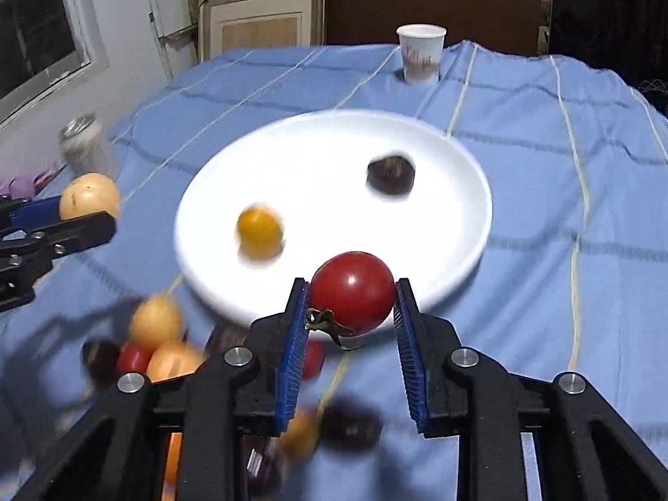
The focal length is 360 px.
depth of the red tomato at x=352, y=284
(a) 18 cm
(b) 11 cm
(b) 11 cm
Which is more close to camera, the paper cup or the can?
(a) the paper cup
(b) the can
(b) the can
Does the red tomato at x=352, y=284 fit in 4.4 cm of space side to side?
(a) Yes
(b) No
(a) Yes
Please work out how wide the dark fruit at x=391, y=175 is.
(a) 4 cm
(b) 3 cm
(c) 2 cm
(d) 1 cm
(a) 4 cm
